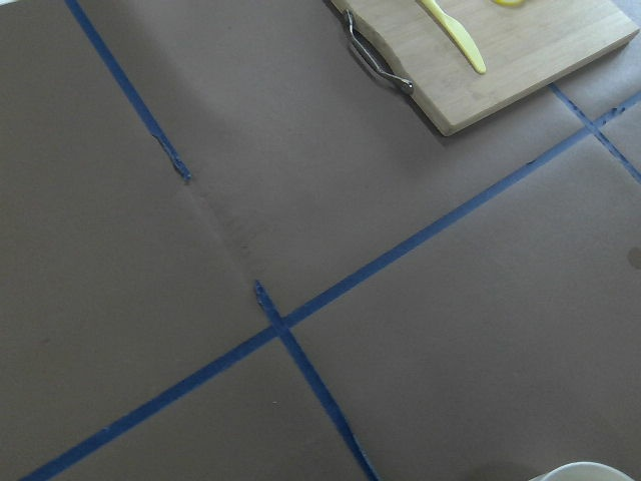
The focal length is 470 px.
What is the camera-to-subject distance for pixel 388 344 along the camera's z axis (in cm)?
36.8

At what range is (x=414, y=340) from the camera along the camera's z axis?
1.224 ft

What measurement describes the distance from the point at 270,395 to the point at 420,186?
0.228m

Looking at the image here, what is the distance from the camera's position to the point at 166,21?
18.02 inches

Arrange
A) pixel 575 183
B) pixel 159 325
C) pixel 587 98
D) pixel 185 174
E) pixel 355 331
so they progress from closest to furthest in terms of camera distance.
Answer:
pixel 159 325
pixel 355 331
pixel 185 174
pixel 575 183
pixel 587 98

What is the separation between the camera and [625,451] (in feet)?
1.202

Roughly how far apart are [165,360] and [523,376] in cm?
27.9

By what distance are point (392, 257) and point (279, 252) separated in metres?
0.096

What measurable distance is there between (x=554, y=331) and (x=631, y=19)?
0.462m

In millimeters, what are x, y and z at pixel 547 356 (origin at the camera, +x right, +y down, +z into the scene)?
(188, 94, 387)

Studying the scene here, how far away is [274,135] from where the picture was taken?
427mm

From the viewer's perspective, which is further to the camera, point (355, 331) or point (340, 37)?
point (340, 37)

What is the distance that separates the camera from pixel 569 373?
38.5 cm

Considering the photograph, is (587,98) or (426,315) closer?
(426,315)

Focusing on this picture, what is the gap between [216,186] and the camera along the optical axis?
396 mm

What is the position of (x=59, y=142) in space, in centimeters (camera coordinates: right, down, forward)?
(-21.7, -8.3, 38.6)

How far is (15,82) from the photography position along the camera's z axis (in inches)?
15.78

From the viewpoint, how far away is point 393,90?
1.554 ft

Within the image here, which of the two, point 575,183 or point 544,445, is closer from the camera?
point 544,445

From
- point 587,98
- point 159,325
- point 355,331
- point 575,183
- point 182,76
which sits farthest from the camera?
point 587,98

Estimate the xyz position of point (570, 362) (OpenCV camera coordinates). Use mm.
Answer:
(209, 100, 389)

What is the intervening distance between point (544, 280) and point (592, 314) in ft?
0.166

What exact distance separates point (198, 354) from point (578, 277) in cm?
33.8
